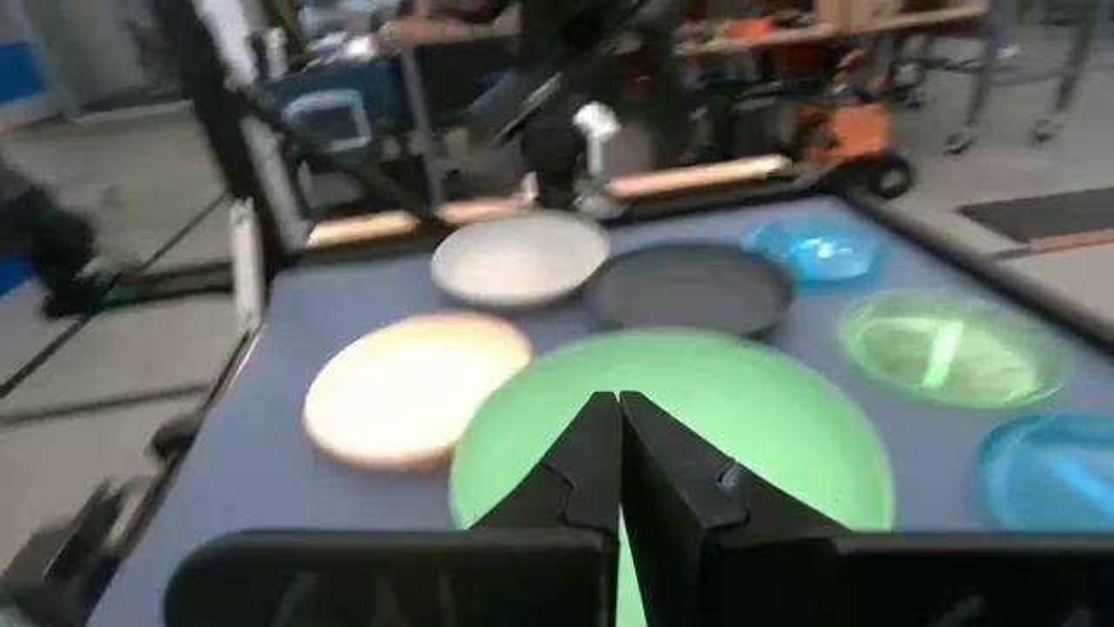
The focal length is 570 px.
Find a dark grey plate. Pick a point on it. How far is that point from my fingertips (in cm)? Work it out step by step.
Where the fingertips would meet: pixel (614, 416), depth ≈ 10.9 cm
Dark grey plate: pixel (686, 286), depth ≈ 58.7 cm
Ahead = object depth - fingertip depth = 58.7 - 10.9 = 47.8 cm
Right of the fingertips ≈ 12.2 cm
Down from the fingertips ≈ -5.3 cm
Total distance = √(ahead² + right² + down²) = √(47.8² + 12.2² + (-5.3)²) = 49.6 cm
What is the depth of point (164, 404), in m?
2.040
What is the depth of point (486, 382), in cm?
48.5
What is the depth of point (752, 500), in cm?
6.5
